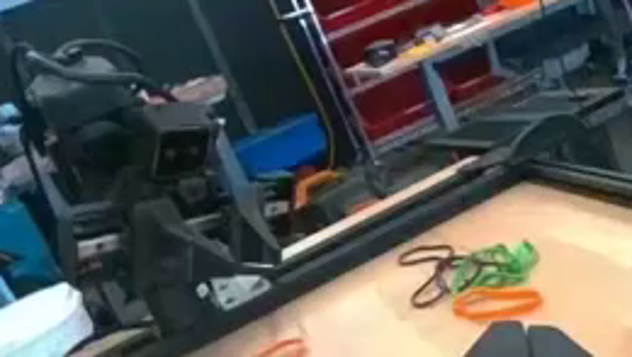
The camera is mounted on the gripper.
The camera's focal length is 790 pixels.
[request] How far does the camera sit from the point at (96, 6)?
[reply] 4.10 m
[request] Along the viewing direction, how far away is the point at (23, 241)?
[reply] 2.75 m
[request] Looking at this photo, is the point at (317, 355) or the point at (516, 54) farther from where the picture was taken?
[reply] The point at (516, 54)
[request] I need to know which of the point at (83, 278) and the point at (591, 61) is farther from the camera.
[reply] The point at (591, 61)
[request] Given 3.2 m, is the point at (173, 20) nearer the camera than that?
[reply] No
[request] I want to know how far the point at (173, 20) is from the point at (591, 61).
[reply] 2.08 m
